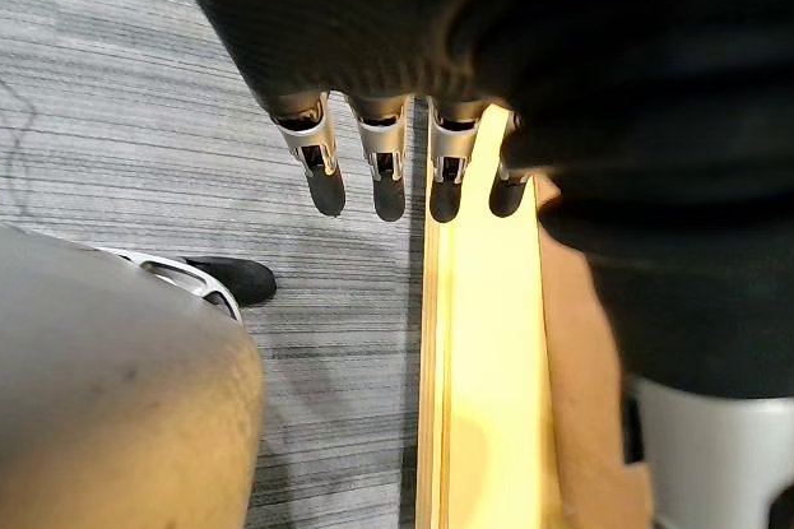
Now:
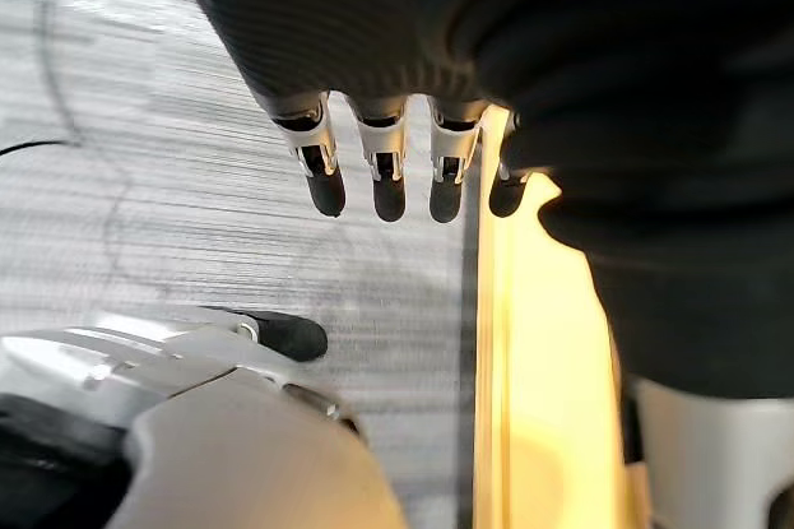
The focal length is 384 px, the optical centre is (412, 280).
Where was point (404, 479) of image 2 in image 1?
[356, 416]
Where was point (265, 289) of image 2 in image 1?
[206, 233]
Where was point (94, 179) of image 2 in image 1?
out of view
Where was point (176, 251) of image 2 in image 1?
[100, 191]
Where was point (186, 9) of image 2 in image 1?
out of view
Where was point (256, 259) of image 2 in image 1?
[193, 201]
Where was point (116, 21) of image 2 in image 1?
out of view
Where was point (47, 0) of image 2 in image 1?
out of view
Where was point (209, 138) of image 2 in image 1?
[130, 64]
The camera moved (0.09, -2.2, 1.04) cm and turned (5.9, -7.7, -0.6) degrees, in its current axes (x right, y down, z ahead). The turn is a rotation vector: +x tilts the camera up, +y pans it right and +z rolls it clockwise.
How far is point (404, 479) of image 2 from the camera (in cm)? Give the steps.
Match in image 1: (356, 416)
Lens distortion: small
Without the rotation = (356, 416) rotated by (-5.9, 7.7, 0.6) degrees = (405, 460)
Parallax in y = 460 − 479 = -19 px
Pixels from centre = 460 − 280 = 180 px
Depth = (focal length × move down − pixels from centre × move ahead) ÷ parallax = (384 × (-2.2) − 180 × 1.04) ÷ (-19) = (-844.8 − 187.2) ÷ (-19) = -1032 ÷ (-19) = 54.3 cm
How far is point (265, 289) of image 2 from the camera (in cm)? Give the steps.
Match in image 1: (206, 233)
Lens distortion: small
Without the rotation = (206, 233) rotated by (-5.9, 7.7, 0.6) degrees = (270, 273)
Parallax in y = 273 − 289 = -16 px
Pixels from centre = 273 − 280 = -7 px
Depth = (focal length × move down − pixels from centre × move ahead) ÷ parallax = (384 × (-2.2) − (-7) × 1.04) ÷ (-16) = (-844.8 − (-7.28)) ÷ (-16) = -837.52 ÷ (-16) = 52.3 cm
